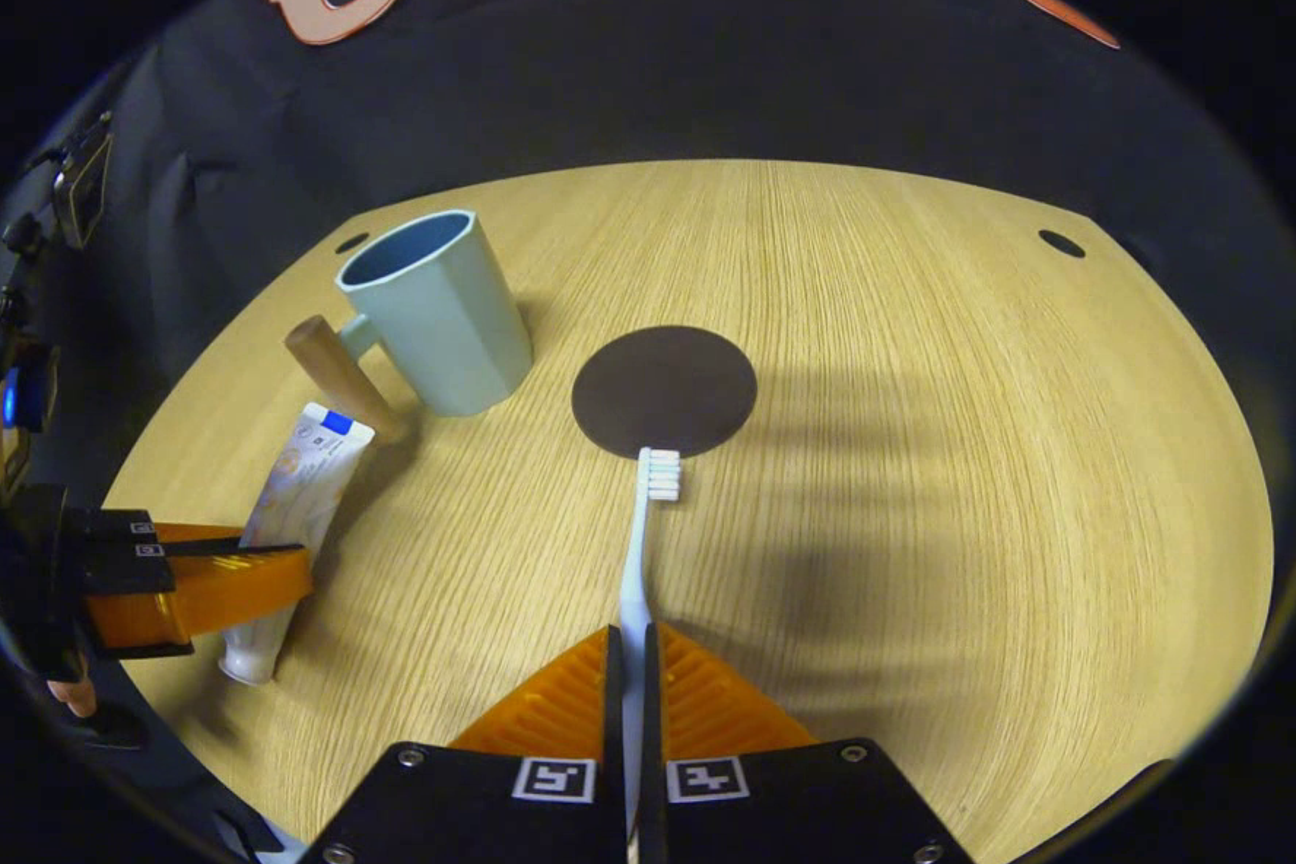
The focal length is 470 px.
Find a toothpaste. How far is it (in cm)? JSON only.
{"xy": [320, 456], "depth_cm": 15.9}
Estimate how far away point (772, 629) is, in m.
0.134
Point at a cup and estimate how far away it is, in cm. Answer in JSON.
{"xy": [423, 288], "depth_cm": 15.5}
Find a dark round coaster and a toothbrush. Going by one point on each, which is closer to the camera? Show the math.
Dark round coaster: pixel (663, 393), depth ~ 20.4 cm
Toothbrush: pixel (657, 470), depth ~ 17.1 cm
Depths: 17.1 < 20.4
Closer to the camera: toothbrush
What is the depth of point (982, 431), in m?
0.163
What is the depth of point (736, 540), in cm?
15.7
